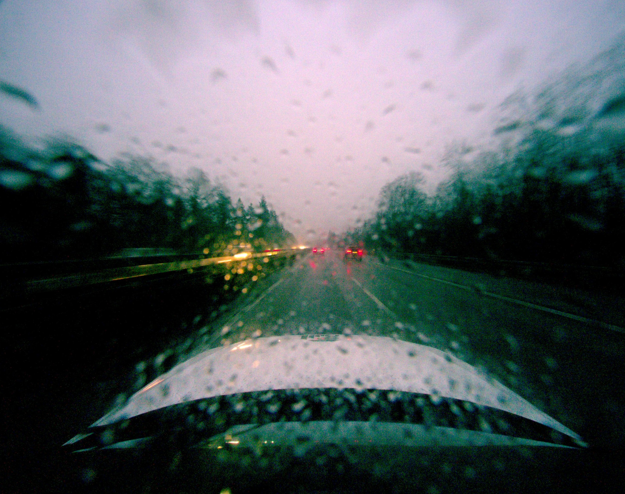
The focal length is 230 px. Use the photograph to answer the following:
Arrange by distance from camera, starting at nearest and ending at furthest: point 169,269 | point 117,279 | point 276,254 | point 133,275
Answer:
point 117,279, point 133,275, point 169,269, point 276,254

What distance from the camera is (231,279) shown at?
979 cm

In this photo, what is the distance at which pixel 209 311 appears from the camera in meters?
5.64

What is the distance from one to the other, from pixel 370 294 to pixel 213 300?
4.67 meters

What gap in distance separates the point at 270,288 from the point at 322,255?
28132 mm

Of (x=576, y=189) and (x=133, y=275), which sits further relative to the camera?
(x=576, y=189)

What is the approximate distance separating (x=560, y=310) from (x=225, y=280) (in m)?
9.72

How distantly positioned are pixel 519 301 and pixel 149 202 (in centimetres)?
5271

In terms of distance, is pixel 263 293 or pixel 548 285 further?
pixel 548 285

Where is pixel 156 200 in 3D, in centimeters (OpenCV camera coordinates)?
(-2981, -822, 4347)

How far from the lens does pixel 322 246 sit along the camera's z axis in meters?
36.8

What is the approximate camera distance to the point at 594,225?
17694 millimetres

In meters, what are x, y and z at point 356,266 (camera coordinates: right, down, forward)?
(4.10, 2.12, 24.38)

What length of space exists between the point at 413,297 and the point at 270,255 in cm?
1466

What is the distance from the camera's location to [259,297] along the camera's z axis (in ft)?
23.7

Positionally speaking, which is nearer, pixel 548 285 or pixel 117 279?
pixel 117 279

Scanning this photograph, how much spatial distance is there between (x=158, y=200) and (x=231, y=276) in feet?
141

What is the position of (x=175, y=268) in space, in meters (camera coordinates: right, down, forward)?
(-4.02, 0.65, 6.65)

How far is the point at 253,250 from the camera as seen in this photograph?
2306 centimetres

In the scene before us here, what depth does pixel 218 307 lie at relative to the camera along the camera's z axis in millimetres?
6174

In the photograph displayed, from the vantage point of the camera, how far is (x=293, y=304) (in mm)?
6358

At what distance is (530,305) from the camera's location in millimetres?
5911

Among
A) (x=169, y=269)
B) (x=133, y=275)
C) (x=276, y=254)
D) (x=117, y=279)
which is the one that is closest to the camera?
(x=117, y=279)
